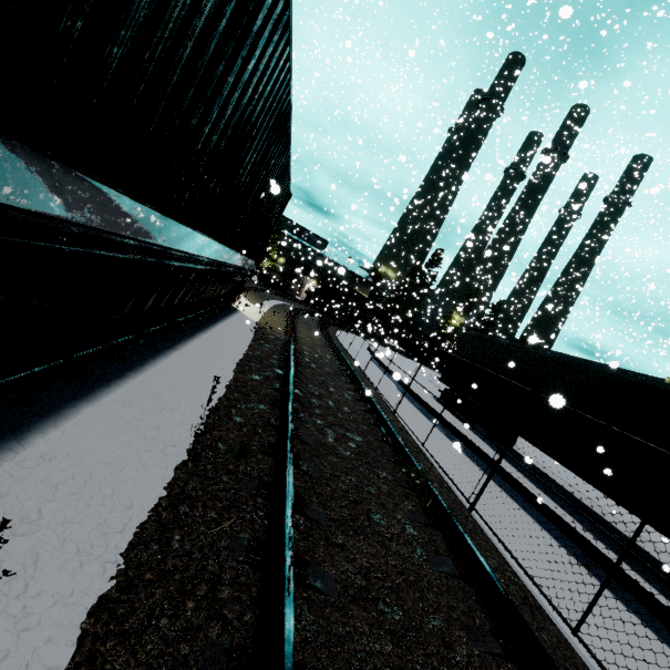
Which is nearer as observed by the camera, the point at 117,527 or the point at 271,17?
the point at 117,527

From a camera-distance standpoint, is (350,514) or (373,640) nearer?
(373,640)

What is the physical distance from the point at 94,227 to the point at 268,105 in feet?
11.6

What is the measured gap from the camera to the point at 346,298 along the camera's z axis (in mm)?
42398

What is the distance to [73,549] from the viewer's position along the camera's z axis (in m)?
1.86

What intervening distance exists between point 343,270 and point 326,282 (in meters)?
33.1

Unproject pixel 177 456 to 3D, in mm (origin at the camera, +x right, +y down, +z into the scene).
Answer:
(-1346, 1051, 3072)

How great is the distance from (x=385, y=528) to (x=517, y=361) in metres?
10.8

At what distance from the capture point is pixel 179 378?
4.36 meters

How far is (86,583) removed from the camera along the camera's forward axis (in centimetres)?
176

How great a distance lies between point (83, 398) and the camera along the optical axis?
296cm

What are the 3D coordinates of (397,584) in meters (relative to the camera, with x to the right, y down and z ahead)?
(0.50, 2.00, 2.82)

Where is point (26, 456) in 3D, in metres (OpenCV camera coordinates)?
(-1.84, 0.73, 2.15)

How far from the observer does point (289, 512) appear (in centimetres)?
262

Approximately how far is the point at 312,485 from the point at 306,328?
1387 cm

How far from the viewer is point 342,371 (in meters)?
10.9

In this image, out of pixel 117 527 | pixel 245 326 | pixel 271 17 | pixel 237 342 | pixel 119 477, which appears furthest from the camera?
pixel 245 326

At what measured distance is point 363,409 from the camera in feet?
24.9

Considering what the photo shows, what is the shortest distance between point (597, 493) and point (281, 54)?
2127 cm

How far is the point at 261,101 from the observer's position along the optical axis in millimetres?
4078

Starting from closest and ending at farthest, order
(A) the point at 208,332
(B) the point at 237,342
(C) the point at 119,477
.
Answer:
(C) the point at 119,477, (A) the point at 208,332, (B) the point at 237,342

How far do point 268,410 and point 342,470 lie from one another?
1.30 m

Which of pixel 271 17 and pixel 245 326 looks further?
pixel 245 326
